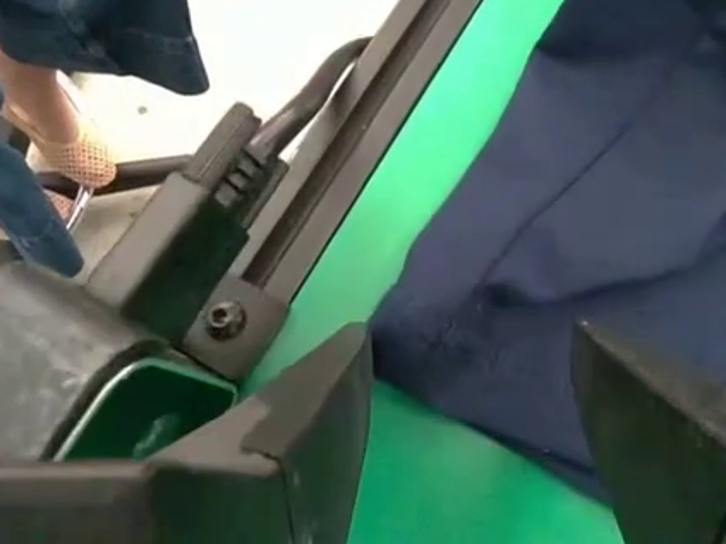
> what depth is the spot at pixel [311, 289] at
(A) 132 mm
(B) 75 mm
(A) 132 mm
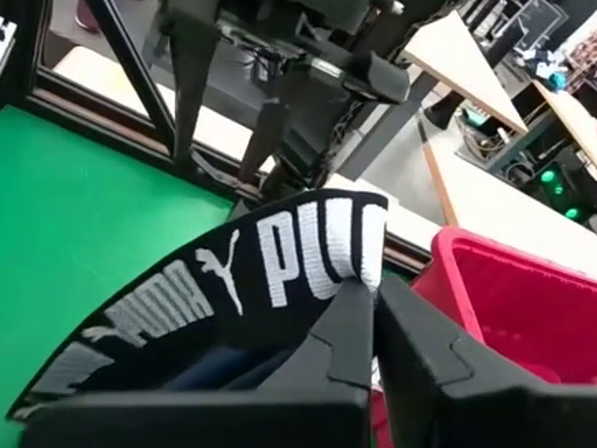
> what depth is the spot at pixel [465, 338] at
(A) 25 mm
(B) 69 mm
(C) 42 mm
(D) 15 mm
(B) 69 mm
